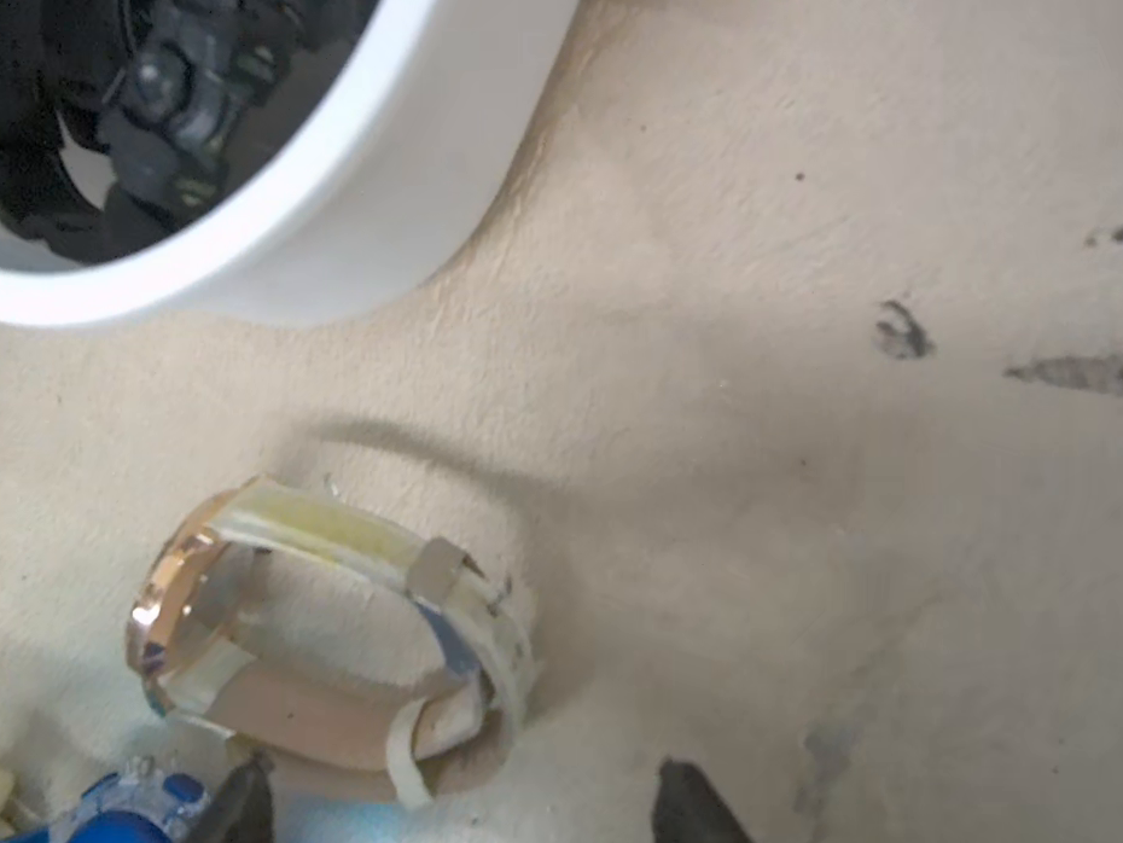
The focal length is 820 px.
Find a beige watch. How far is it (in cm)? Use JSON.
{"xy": [347, 744], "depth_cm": 13.5}
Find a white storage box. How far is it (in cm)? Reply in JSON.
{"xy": [354, 261], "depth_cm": 11.7}
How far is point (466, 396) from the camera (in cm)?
14.8
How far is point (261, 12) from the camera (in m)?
0.114
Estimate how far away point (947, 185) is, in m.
0.126
